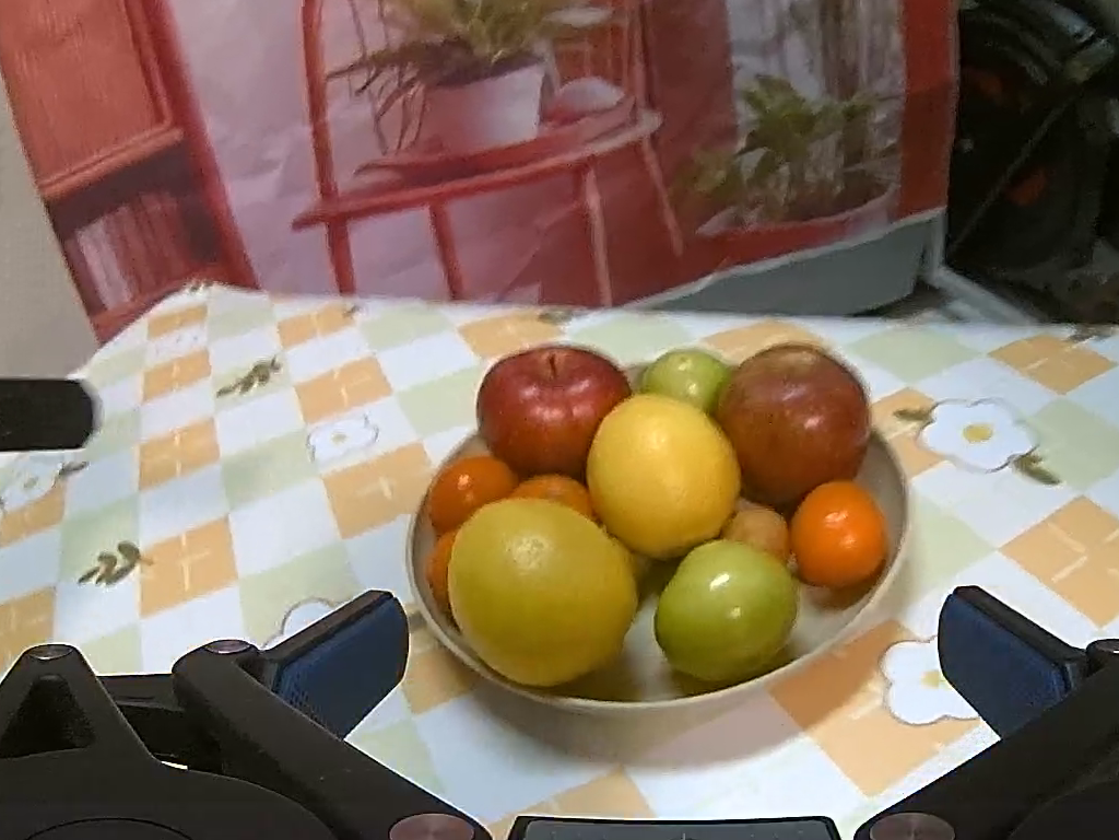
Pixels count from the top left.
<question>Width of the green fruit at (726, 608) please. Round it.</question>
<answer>4 centimetres</answer>
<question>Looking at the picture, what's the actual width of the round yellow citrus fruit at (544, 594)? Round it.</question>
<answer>6 centimetres</answer>
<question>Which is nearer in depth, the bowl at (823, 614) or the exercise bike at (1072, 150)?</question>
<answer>the bowl</answer>
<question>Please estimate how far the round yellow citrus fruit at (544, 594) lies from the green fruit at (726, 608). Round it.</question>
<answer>6 centimetres</answer>
